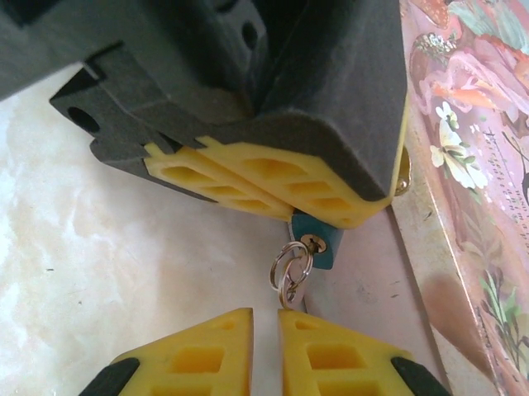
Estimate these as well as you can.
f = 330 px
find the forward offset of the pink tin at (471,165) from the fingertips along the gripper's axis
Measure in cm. 4.5 centimetres forward.
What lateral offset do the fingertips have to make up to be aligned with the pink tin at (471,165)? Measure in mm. 76 millimetres right, more or less.
